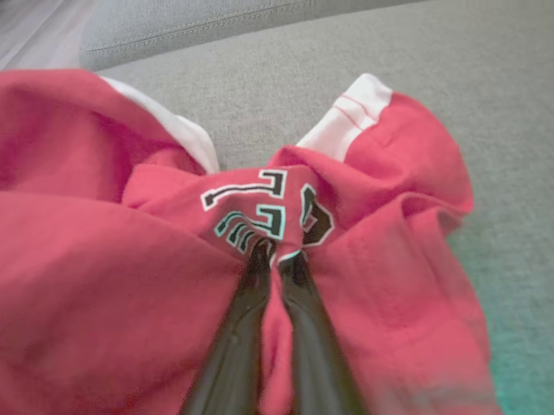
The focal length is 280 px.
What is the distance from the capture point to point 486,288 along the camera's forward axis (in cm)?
8.8

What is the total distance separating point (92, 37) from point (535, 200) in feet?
1.644

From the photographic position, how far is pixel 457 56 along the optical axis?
166mm

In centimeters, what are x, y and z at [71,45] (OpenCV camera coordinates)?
(-93.1, -73.4, 130.0)

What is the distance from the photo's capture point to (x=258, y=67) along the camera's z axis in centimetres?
19.2

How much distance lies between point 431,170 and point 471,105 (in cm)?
6.2

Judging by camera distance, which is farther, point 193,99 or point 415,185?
point 193,99

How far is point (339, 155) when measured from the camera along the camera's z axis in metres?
0.117

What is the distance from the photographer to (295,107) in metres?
0.156

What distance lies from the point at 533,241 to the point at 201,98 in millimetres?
175

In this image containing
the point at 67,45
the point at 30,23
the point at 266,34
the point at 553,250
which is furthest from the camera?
the point at 30,23

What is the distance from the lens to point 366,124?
0.396ft

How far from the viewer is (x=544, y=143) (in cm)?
11.9

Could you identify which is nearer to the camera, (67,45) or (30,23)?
(67,45)

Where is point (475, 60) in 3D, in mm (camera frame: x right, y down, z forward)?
(110, -81, 162)

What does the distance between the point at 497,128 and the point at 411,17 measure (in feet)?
0.422

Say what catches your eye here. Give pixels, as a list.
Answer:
- lettering (266, 210)

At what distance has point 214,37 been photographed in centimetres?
36.4
